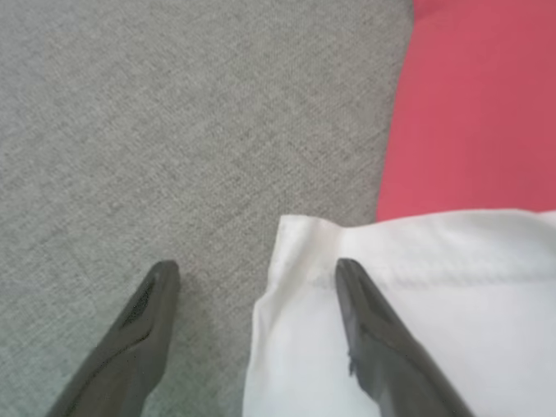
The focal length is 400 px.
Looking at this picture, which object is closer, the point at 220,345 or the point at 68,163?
the point at 220,345

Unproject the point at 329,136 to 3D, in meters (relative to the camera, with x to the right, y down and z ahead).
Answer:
(0.017, -0.024, 0.139)

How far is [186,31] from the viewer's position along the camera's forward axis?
16.0cm

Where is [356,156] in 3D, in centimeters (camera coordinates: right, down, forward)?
(2.6, -1.7, 13.6)

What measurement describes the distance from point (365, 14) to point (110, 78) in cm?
10.4

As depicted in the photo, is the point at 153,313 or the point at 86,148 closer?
the point at 153,313

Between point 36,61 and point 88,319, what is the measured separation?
4.20 inches

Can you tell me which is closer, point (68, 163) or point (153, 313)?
point (153, 313)

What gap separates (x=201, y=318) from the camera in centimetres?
10.7

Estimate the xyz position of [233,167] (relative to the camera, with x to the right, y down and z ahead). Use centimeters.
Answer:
(-1.4, -1.3, 13.0)

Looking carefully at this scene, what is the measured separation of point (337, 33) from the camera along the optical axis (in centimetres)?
16.3

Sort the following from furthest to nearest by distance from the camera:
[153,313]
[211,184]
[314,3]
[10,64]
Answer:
[314,3]
[10,64]
[211,184]
[153,313]

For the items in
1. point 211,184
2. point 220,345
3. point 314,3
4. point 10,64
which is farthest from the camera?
point 314,3

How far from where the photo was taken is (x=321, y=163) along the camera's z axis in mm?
134

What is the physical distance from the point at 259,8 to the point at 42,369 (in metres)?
0.152

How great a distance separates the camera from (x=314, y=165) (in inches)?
5.24

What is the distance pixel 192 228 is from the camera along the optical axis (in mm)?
119

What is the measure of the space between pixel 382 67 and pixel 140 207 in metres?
0.102

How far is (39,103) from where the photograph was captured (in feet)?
0.457

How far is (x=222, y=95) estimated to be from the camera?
145 mm

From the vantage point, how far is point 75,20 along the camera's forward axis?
163 mm

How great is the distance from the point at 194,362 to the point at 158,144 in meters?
0.071

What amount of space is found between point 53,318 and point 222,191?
0.198ft
